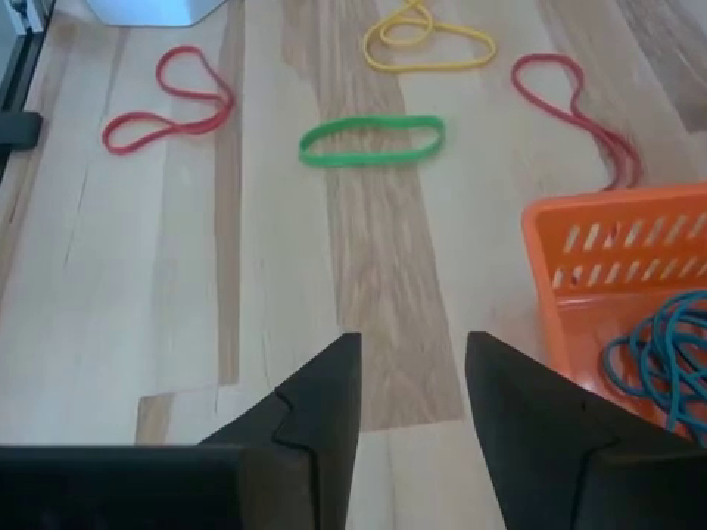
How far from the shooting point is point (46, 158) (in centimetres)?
28.1

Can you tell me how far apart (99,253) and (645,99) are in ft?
0.942

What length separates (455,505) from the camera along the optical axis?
6.63 inches

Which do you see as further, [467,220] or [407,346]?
[467,220]

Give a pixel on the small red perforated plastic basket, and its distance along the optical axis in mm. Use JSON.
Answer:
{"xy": [663, 237], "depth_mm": 163}

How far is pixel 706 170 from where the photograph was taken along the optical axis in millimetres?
212

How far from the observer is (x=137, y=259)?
9.39 inches

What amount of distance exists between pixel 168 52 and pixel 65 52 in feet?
0.254

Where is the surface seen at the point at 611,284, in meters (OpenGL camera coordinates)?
(0.103, -0.008, -0.186)

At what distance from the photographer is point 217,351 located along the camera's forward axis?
21.0cm

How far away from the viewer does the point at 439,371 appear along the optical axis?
191 mm

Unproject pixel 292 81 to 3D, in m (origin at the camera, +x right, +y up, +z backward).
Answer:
(-0.035, 0.107, -0.279)

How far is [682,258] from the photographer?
17.3 cm

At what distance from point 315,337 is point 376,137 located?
0.112 m

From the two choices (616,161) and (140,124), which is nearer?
(616,161)

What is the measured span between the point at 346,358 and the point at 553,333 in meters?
0.074

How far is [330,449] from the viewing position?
0.221 ft

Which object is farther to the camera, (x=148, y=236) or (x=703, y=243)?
(x=148, y=236)
